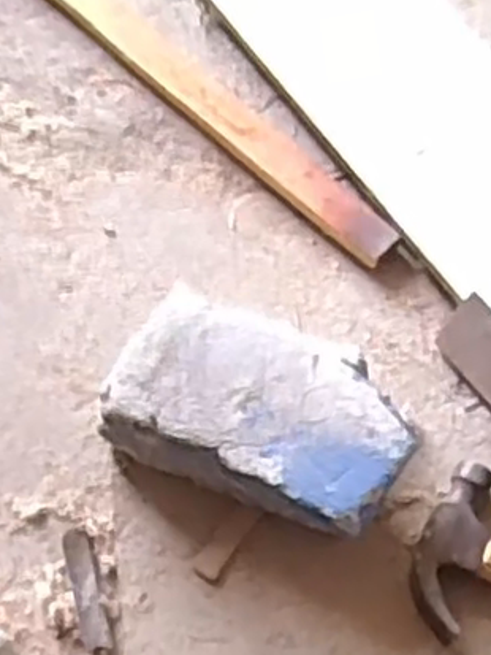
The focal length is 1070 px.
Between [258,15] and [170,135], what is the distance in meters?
0.133

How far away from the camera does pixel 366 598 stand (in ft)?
2.448

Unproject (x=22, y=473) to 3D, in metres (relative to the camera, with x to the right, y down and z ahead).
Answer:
(-0.165, 0.109, 0.794)

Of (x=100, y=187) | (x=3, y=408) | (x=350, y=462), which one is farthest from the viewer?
(x=100, y=187)

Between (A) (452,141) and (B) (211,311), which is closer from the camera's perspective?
(B) (211,311)

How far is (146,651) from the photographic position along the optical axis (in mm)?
734

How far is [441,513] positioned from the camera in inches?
29.52

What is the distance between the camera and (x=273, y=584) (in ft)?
2.473

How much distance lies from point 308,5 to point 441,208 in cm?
22.5

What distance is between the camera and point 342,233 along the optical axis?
2.793 feet

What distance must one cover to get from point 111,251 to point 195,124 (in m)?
0.138

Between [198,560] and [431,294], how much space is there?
28.4 cm

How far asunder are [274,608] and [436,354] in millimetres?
235

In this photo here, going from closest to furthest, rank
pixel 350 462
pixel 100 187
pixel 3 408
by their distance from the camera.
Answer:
1. pixel 350 462
2. pixel 3 408
3. pixel 100 187

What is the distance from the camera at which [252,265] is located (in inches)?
34.20

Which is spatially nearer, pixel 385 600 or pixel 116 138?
pixel 385 600

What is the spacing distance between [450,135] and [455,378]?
8.68 inches

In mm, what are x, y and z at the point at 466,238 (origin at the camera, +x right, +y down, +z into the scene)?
(177, -71, 860)

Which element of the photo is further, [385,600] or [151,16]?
[151,16]

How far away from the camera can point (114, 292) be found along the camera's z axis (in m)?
0.855

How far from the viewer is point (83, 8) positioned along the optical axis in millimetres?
975

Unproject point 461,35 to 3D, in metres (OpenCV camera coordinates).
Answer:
(0.191, -0.255, 0.963)

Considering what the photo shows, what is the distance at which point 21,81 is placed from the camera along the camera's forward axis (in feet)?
3.126
